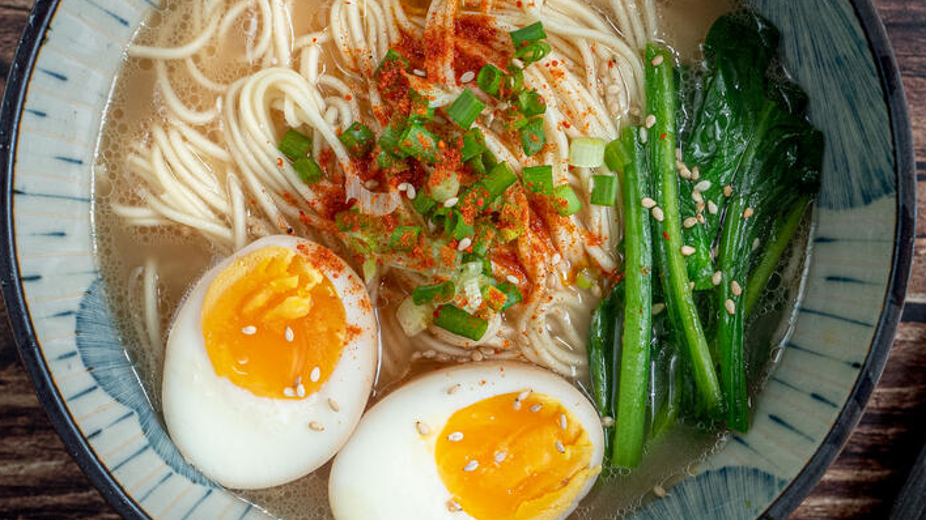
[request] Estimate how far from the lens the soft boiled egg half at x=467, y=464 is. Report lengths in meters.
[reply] 0.267 m
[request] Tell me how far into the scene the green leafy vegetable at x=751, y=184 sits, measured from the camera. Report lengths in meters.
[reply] 0.276 m
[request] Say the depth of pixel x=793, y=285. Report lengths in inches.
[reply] 10.8 in
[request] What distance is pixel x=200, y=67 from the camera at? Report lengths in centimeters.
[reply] 29.3 cm
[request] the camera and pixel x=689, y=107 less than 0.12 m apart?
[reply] No
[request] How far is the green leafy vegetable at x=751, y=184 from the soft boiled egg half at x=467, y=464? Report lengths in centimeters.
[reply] 8.3 cm
